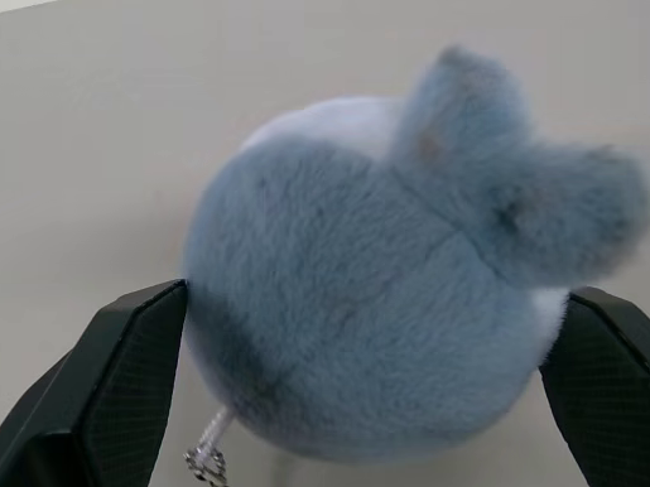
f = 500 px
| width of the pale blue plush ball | 6 cm |
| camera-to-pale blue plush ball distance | 8 cm |
